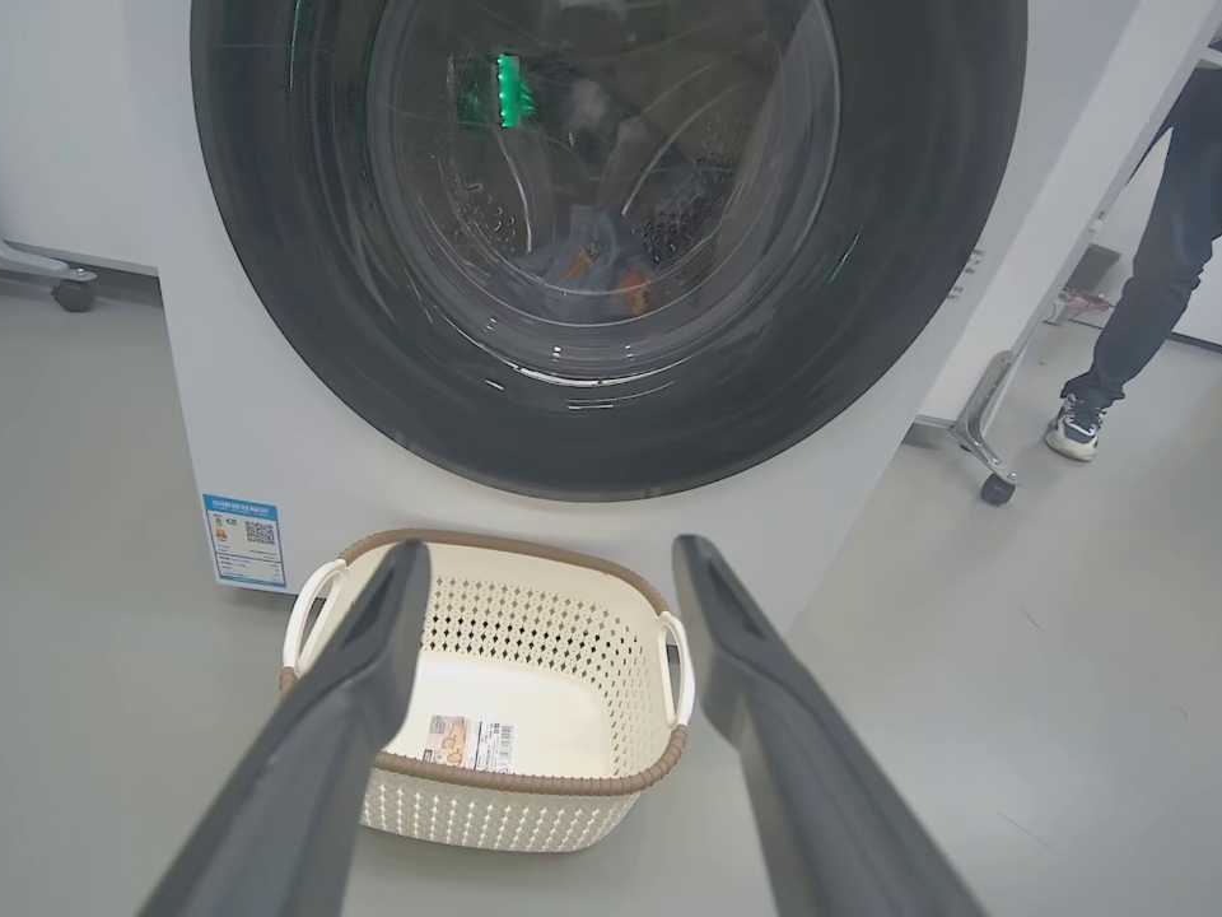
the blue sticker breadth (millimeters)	64
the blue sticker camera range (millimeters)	532
